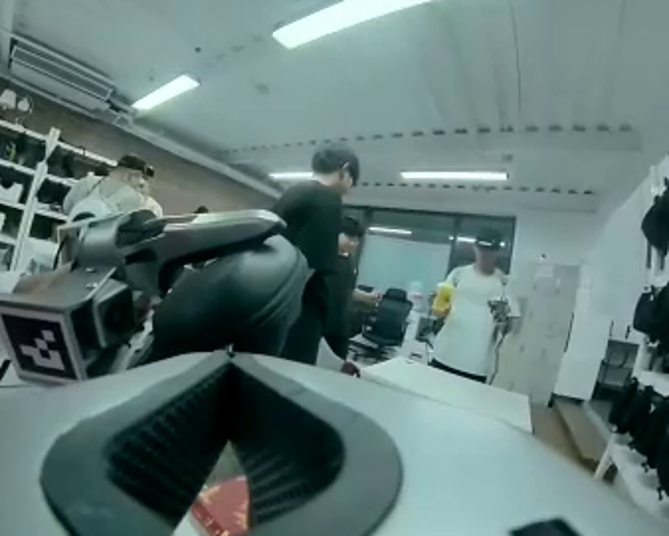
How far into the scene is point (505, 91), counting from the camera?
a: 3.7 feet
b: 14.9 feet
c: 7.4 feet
c: 7.4 feet
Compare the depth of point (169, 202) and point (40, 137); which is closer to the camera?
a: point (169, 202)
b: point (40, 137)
b: point (40, 137)
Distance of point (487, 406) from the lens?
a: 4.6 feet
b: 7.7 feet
a: 4.6 feet
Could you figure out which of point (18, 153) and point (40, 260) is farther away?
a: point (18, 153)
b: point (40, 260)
a: point (18, 153)
